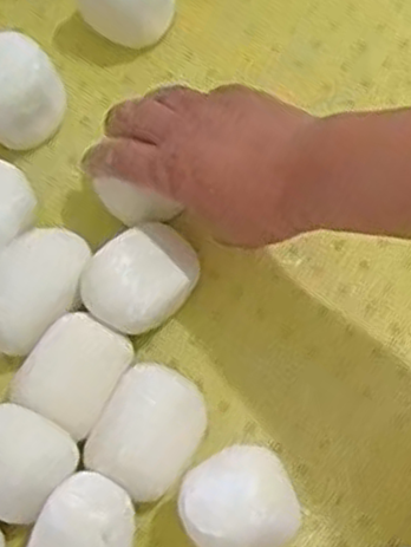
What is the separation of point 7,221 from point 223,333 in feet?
0.462

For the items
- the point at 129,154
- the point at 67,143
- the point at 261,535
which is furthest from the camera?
the point at 67,143

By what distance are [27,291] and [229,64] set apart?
0.681 ft

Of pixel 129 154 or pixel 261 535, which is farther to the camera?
pixel 129 154

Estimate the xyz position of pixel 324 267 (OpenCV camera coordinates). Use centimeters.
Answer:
(7.3, -0.3, 51.1)

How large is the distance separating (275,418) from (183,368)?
0.063 m

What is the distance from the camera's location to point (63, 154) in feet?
1.819

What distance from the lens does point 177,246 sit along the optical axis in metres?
0.493

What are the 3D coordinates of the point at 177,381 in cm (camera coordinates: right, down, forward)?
(-1.5, 6.0, 46.2)

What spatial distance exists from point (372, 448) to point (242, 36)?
0.935ft

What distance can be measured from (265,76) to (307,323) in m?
0.174

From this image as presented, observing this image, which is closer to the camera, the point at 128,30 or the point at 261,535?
the point at 261,535

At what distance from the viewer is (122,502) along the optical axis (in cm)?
43.4

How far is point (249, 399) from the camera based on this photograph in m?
0.482

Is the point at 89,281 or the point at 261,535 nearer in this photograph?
the point at 261,535

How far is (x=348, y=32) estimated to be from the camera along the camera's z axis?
57.3 cm

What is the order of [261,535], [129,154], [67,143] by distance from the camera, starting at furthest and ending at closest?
1. [67,143]
2. [129,154]
3. [261,535]

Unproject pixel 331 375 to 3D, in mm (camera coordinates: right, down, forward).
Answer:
(75, 60, 486)

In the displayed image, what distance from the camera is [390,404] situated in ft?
1.573

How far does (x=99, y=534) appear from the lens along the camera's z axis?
41.8cm

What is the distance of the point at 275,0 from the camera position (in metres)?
0.576

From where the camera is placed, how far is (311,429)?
47.4 cm

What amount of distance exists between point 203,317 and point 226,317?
1.3 centimetres
